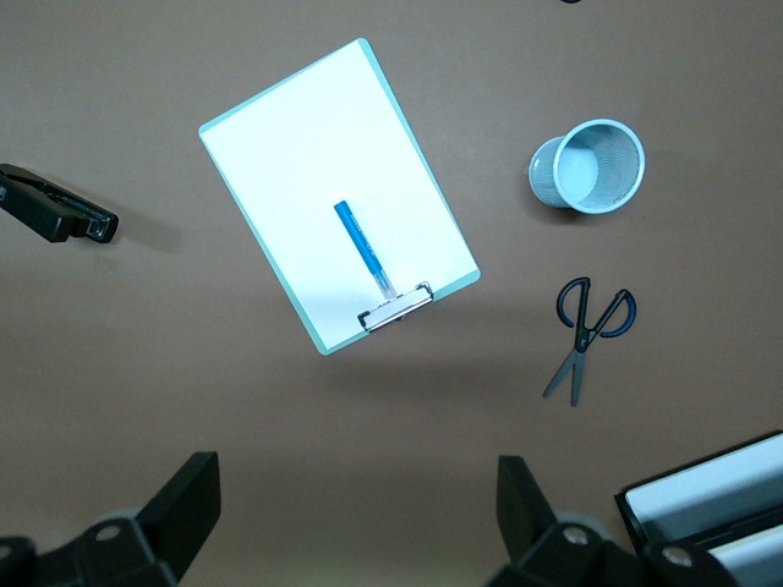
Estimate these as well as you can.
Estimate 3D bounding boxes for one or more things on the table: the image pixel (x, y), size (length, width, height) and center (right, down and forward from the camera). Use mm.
1. mesh pen cup: [596, 168]; [95, 88, 96]; [201, -134, 506] mm

